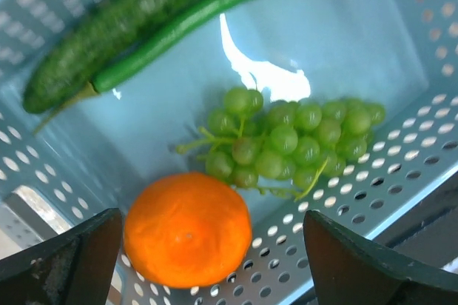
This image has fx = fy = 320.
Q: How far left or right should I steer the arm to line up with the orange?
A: Left: 1.3 centimeters.
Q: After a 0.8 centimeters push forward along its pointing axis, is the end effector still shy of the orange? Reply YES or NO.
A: YES.
